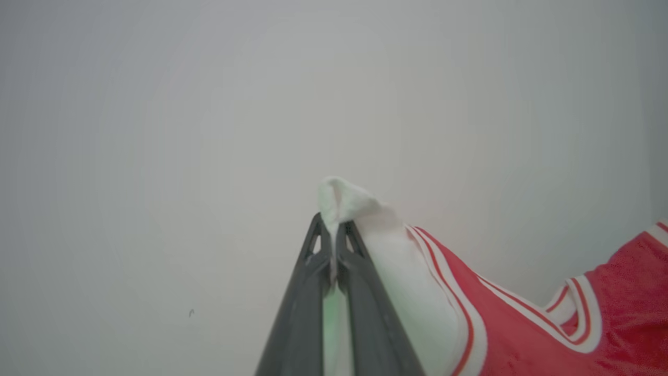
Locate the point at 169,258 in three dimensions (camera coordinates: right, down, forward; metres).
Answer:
(-0.214, 0.098, 0.336)

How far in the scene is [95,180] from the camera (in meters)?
0.324

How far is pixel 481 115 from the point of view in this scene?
1.281 feet

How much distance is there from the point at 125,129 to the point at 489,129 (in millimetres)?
516

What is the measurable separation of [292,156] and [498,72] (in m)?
0.338

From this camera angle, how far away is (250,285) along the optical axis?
34.9 cm

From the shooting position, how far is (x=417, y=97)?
383mm

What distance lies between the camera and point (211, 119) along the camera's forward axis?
1.142 ft

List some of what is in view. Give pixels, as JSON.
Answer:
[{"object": "shirt", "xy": [527, 333]}]

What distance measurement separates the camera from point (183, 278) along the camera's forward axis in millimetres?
335

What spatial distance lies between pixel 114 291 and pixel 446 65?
554 mm

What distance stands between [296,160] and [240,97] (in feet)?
0.378

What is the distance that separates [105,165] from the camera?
0.326 m

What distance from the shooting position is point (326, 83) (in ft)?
1.203

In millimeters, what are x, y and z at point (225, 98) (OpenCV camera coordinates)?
(-146, -115, 350)
